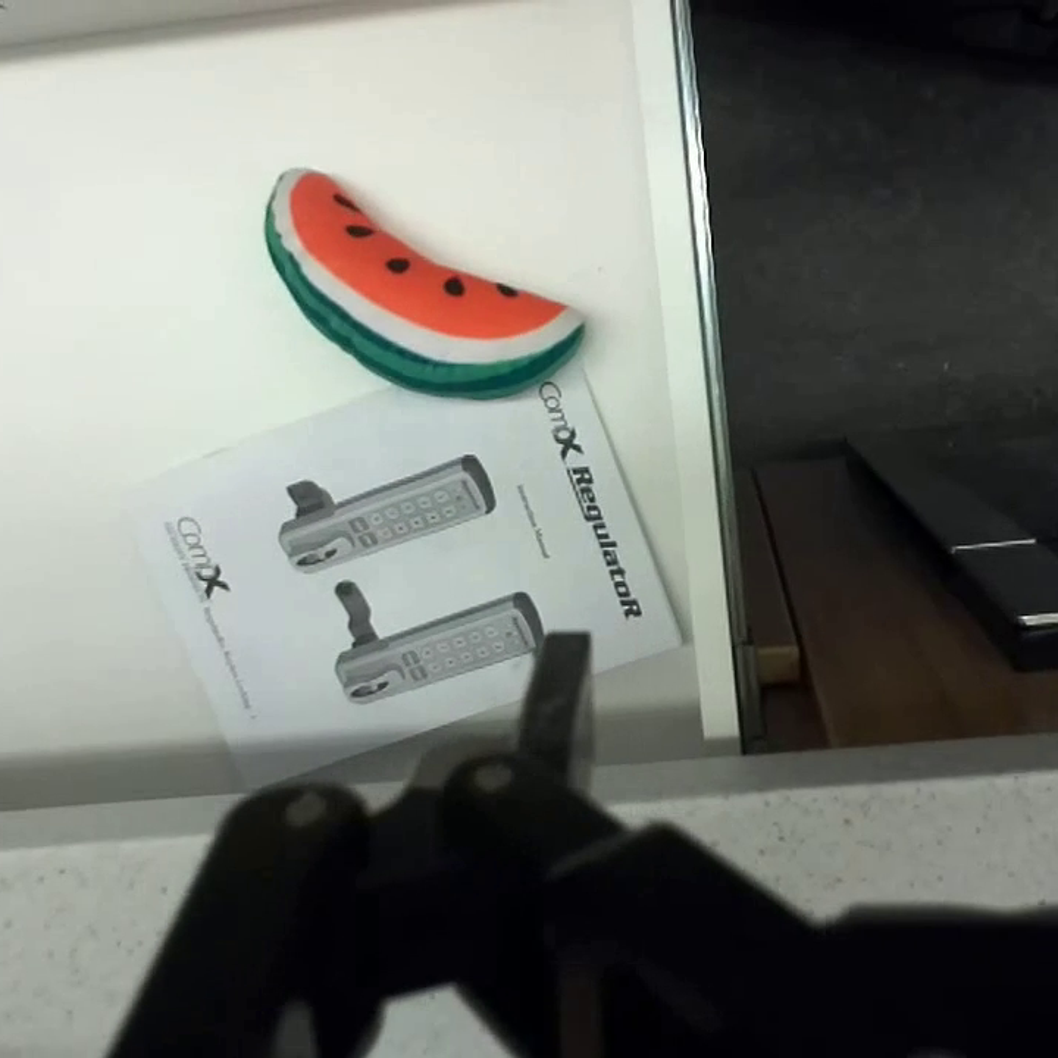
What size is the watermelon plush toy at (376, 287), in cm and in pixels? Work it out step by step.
Physical span: about 12.6 cm
Edges: (264, 227), (543, 378)
Span in the image = sqrt((543 - 264)^2 + (378 - 227)^2) = 317 px
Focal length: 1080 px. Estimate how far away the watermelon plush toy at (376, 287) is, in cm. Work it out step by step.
Distance = focal length * physical span / span in the image = 1080 * 12.6 / 317 = 42.9 cm
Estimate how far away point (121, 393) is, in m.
0.467
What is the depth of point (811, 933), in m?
0.087
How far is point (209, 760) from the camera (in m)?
0.498
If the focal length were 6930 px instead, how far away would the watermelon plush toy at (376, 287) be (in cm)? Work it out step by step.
Distance = focal length * physical span / span in the image = 6930 * 12.6 / 317 = 275.5 cm
